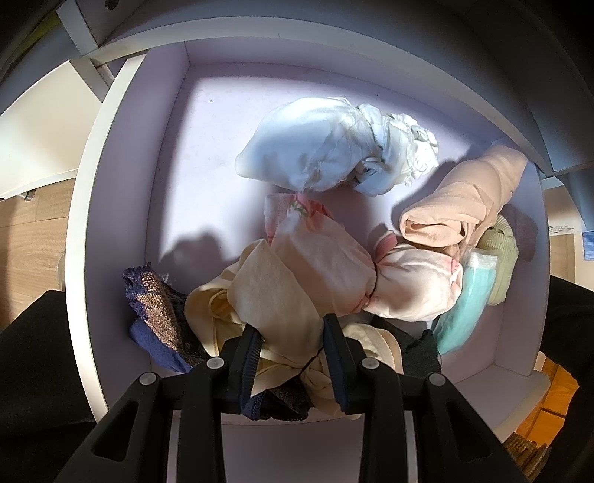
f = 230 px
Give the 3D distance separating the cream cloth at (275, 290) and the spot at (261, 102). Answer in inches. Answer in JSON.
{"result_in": 6.5}
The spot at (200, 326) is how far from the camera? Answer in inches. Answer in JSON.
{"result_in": 5.0}
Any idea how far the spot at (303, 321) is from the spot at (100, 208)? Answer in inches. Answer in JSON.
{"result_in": 6.1}
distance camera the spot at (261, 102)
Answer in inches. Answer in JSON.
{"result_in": 6.6}
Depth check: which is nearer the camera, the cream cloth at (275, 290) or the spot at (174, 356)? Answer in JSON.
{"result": "cream cloth at (275, 290)"}
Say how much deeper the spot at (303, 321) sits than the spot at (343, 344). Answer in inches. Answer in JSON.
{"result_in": 0.9}
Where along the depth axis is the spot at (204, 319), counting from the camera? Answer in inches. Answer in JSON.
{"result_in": 5.0}
